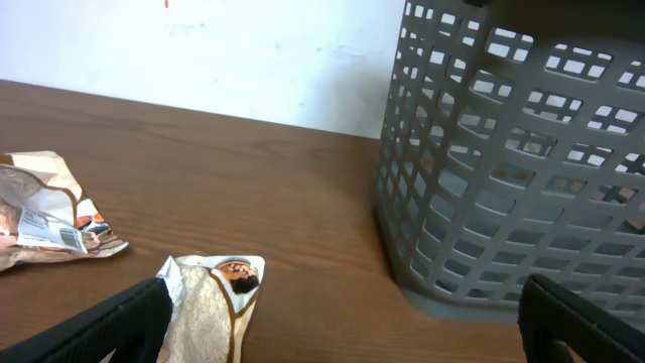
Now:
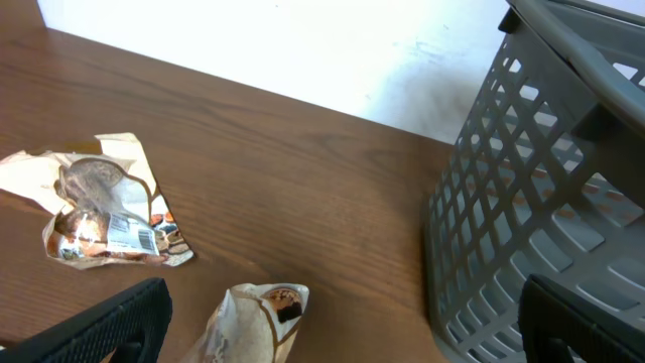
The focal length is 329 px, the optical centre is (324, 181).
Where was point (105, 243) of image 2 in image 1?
[15, 235]
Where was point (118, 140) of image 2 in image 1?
[34, 156]
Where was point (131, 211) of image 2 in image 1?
[52, 214]
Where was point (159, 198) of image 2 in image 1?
[86, 201]
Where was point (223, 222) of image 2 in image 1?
[163, 219]
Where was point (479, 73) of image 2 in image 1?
hidden
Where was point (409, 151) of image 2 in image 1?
[350, 148]
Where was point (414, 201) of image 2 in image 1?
[361, 185]
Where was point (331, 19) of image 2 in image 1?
[255, 33]
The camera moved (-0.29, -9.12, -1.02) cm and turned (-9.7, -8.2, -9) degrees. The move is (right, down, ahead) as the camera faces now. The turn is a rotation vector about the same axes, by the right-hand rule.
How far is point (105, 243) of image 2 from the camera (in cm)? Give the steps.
Match in image 1: (15, 235)
Lens distortion: small
Corrected for the turn = (15, 235) rotated by (9.7, 8.2, 9) degrees = (94, 136)
Disparity in y = 136 - 243 = -107 px
Pixels from centre = 136 - 181 = -45 px
Depth = (focal length * move down - pixels from centre * move ahead) / disparity = (329 * (-9.12) - (-45) * (-1.02)) / (-107) = (-3000.48 - 45.9) / (-107) = -3046.38 / (-107) = 28.5 cm
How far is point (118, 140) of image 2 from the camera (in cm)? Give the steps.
Match in image 1: (34, 156)
Lens distortion: small
Corrected for the turn = (34, 156) rotated by (9.7, 8.2, 9) degrees = (111, 65)
Disparity in y = 65 - 140 = -75 px
Pixels from centre = 65 - 181 = -116 px
Depth = (focal length * move down - pixels from centre * move ahead) / disparity = (329 * (-9.12) - (-116) * (-1.02)) / (-75) = (-3000.48 - 118.32) / (-75) = -3118.8 / (-75) = 41.6 cm
